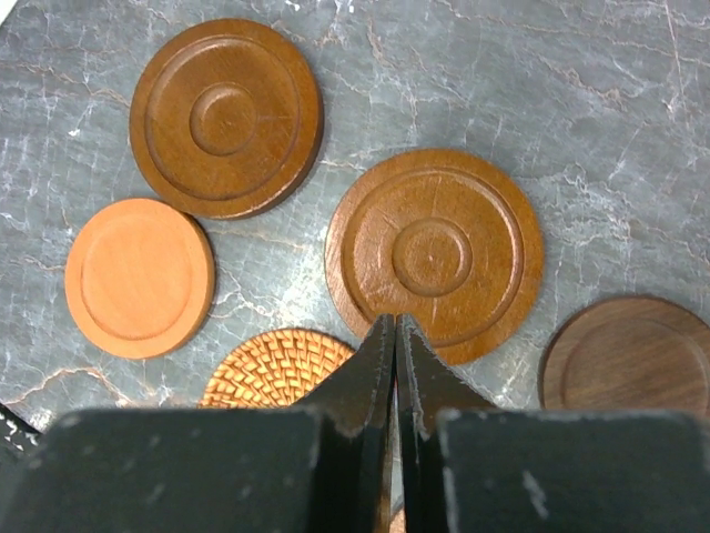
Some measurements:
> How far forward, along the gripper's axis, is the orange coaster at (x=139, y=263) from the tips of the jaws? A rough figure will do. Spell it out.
Eighty-nine millimetres
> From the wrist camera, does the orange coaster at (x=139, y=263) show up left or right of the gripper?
Left
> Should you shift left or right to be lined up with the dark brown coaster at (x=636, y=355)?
Right
